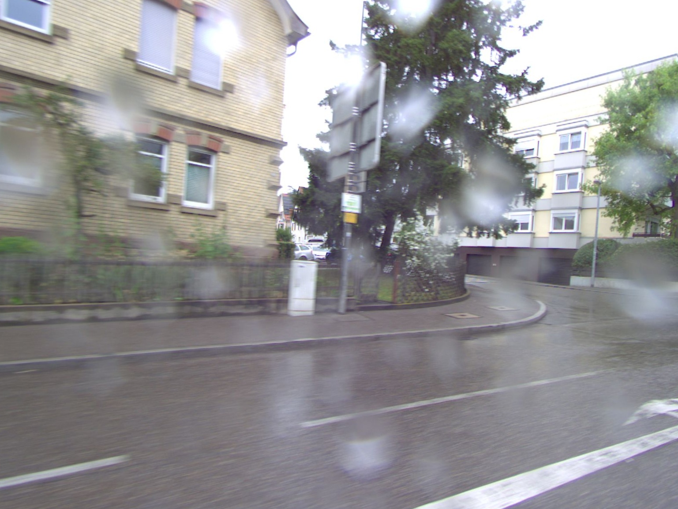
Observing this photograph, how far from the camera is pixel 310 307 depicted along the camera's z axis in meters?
9.15

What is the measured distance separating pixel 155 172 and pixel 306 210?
9.71 m

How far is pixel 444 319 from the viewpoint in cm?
882

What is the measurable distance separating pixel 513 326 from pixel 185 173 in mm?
8621

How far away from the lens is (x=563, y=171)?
3088cm

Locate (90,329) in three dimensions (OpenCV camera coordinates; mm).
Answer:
(-4084, 1185, 7134)

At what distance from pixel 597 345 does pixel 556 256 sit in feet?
87.5

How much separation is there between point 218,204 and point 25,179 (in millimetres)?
4109

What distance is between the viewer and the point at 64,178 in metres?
9.17

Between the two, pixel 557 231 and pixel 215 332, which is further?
pixel 557 231

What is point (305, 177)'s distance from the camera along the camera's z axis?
19755 mm

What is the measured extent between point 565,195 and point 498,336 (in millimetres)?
26573

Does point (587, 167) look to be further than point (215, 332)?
Yes

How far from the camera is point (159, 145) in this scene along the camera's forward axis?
35.2ft

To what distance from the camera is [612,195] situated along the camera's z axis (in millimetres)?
24593

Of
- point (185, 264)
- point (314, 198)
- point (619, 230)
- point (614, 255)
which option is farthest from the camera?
point (619, 230)

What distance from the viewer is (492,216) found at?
14.1 m

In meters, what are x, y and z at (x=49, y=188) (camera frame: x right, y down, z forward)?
(-6.02, -1.32, 9.08)

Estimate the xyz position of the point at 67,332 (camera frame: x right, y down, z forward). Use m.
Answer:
(-4.40, 1.21, 7.06)

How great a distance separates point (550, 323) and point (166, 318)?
8.05m

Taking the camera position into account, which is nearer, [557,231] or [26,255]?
[26,255]

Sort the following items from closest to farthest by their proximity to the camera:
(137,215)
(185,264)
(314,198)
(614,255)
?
1. (185,264)
2. (137,215)
3. (314,198)
4. (614,255)

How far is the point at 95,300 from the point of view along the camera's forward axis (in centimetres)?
738
